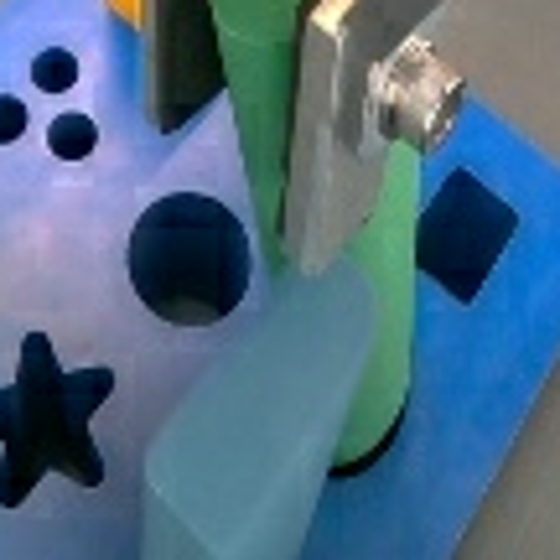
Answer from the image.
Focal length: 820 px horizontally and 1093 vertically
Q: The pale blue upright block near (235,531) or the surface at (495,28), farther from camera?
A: the surface at (495,28)
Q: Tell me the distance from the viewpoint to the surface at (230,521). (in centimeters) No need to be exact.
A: 15 centimeters
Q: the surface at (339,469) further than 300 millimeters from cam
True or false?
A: false
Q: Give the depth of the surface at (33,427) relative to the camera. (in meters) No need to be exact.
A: 0.26 meters
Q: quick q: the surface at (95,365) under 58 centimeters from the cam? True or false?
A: true
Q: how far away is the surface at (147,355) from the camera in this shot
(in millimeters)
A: 258 millimeters
